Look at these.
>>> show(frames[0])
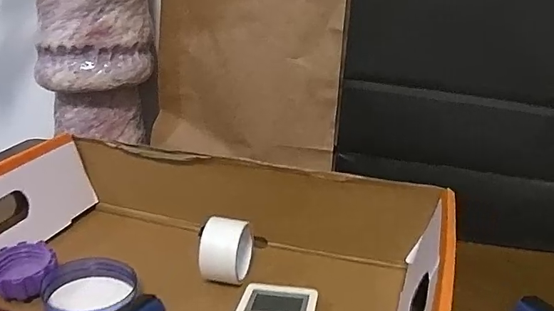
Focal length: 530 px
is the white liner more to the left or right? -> Left
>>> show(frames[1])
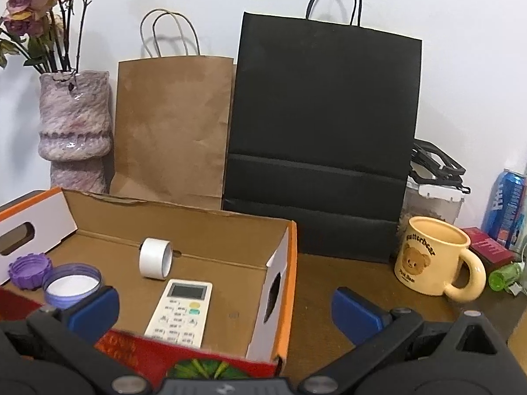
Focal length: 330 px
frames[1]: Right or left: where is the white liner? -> Left
